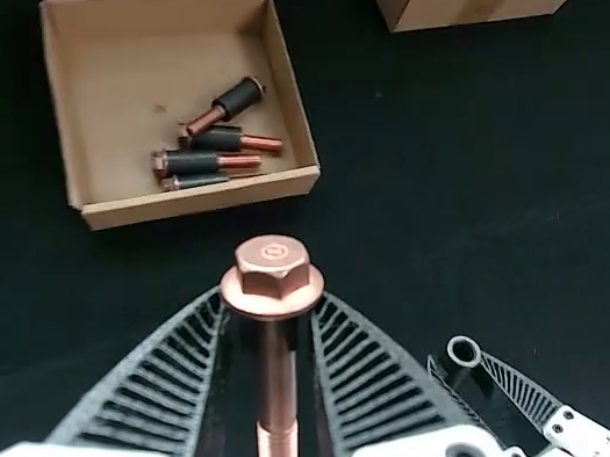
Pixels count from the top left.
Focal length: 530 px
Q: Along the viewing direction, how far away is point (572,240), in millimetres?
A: 444mm
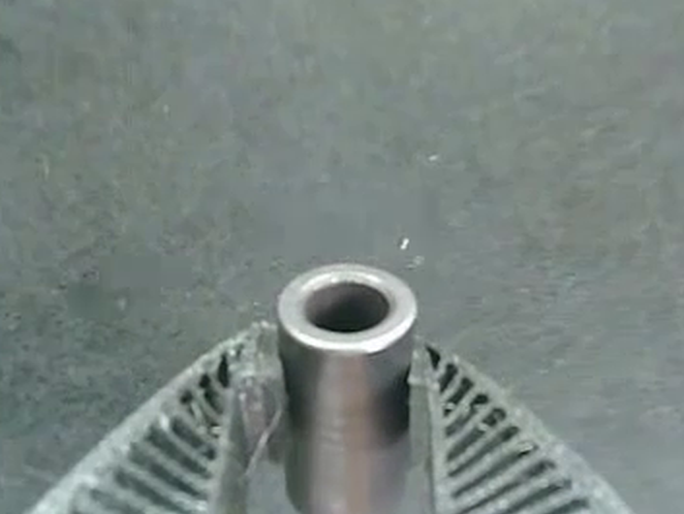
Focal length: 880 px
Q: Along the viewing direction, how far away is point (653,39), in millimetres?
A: 200mm
